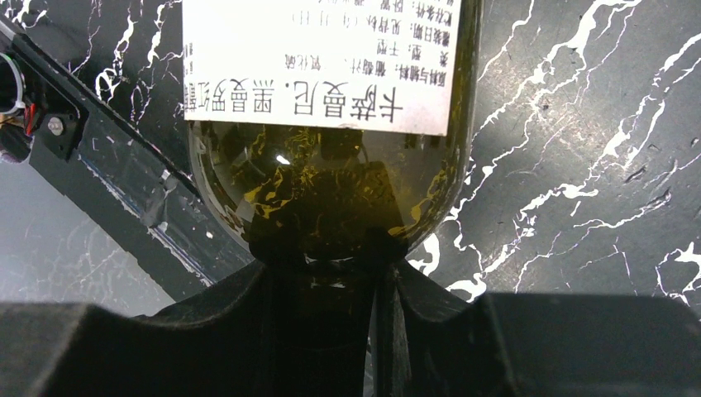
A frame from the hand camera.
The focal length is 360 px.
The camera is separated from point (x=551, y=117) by 0.238 metres.
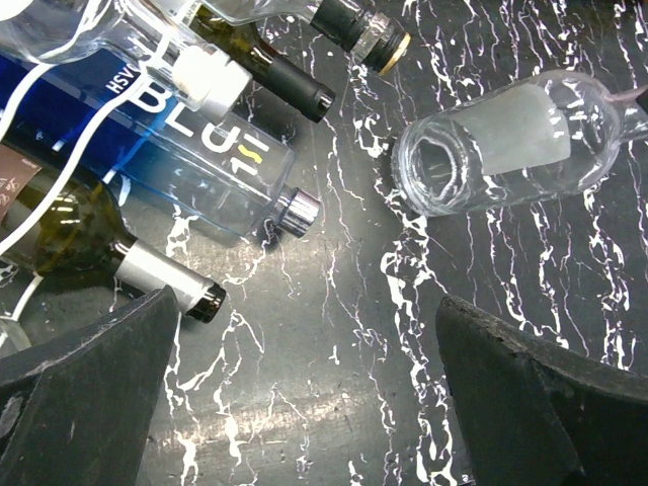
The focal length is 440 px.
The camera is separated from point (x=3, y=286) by 0.289 metres.
